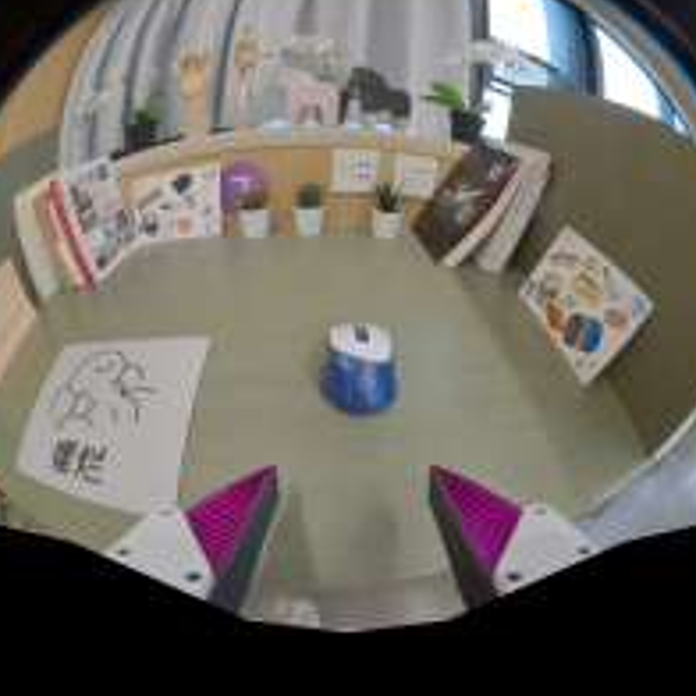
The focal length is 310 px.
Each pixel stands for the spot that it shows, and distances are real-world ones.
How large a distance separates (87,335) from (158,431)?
0.240m

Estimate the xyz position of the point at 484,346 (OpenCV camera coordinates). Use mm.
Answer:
(167, -3, 356)

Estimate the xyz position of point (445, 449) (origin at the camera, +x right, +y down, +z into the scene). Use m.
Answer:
(0.085, 0.088, 0.252)

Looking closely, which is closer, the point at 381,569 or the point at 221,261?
the point at 381,569

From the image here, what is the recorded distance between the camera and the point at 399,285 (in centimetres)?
44.2

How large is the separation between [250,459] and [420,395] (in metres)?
0.168

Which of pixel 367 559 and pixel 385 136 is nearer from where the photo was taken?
pixel 367 559

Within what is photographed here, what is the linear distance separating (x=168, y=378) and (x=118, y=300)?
0.231 m

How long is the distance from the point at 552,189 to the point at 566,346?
27.0cm

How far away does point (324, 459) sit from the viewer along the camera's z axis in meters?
0.240

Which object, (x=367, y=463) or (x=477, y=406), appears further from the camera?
(x=477, y=406)

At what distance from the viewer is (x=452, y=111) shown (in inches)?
19.24

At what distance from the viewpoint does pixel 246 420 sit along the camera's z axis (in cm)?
26.1

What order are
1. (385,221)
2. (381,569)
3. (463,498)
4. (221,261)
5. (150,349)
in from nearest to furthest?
(463,498) < (381,569) < (150,349) < (221,261) < (385,221)

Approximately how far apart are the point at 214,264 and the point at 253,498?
0.442m

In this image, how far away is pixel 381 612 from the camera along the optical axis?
0.615 m

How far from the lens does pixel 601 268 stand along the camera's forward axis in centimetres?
30.7

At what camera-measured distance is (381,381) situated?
0.886ft

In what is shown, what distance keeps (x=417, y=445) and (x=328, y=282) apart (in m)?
0.270

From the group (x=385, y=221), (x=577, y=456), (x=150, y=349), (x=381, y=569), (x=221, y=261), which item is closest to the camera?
(x=381, y=569)

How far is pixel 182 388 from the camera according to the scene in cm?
27.8

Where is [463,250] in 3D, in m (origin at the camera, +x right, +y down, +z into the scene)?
(0.194, -0.165, 0.481)

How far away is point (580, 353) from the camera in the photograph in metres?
0.327
